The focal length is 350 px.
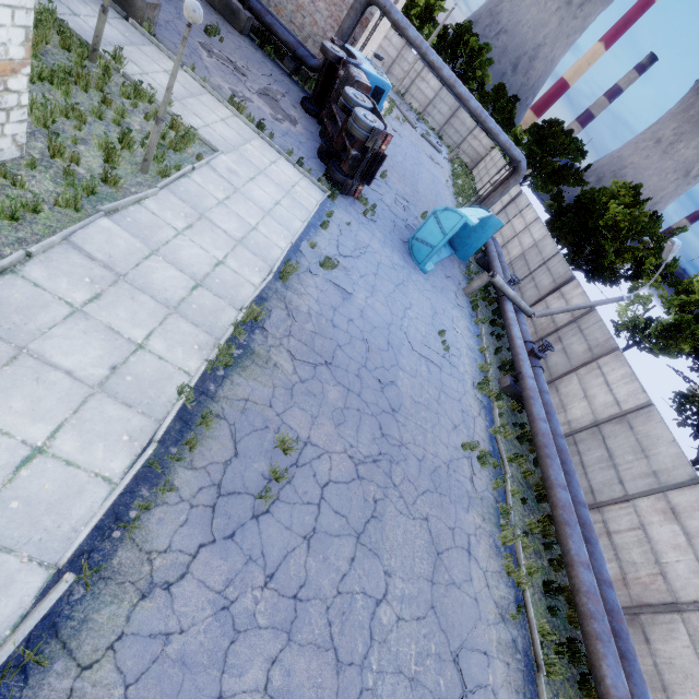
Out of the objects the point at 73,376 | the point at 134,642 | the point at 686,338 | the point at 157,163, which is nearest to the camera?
the point at 134,642

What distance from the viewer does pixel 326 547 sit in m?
5.95

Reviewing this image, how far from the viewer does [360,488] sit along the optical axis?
7.07 meters

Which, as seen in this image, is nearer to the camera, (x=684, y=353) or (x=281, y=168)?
(x=281, y=168)

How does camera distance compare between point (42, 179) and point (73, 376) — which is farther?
point (42, 179)

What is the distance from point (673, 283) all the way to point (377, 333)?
62.5 feet

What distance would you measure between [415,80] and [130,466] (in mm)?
48255

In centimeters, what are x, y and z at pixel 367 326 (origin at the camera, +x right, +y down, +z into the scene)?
(54, -70, 1041)

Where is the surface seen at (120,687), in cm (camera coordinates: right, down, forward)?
(-243, 358, 371)

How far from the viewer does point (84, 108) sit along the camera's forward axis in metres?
7.89

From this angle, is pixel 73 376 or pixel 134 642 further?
pixel 73 376

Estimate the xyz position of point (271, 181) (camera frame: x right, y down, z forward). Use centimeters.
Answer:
(-255, -547, 1140)

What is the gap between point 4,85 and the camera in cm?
521

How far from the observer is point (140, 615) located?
409 centimetres

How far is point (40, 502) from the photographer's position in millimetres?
4070

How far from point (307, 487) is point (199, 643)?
101 inches

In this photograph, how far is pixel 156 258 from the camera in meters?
6.94

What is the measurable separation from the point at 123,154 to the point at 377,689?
37.1ft

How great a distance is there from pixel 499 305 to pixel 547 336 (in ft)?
10.0

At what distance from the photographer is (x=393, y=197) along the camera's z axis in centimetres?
1870

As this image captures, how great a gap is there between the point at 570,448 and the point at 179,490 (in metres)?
13.9

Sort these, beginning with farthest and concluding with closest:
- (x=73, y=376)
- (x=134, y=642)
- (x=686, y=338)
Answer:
(x=686, y=338) > (x=73, y=376) > (x=134, y=642)

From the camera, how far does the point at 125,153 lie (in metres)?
7.93
